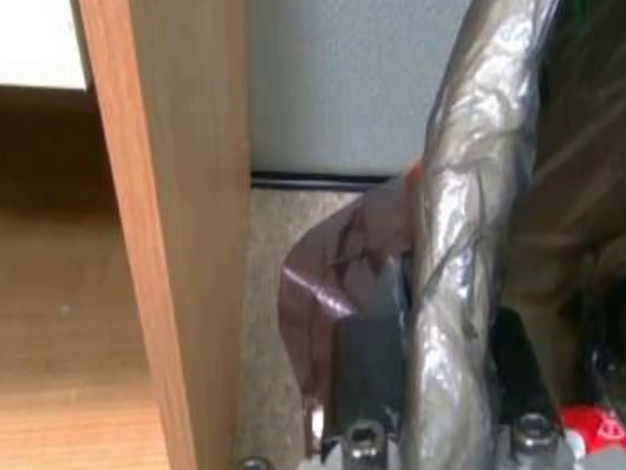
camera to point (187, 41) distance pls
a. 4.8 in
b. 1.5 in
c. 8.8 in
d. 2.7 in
c
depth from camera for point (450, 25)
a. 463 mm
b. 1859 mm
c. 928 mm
a
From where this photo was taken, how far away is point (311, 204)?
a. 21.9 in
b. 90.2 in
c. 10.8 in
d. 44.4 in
a
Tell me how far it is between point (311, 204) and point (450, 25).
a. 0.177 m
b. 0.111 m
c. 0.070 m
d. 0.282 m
a
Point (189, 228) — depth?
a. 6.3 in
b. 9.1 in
b
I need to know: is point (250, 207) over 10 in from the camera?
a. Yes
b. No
a
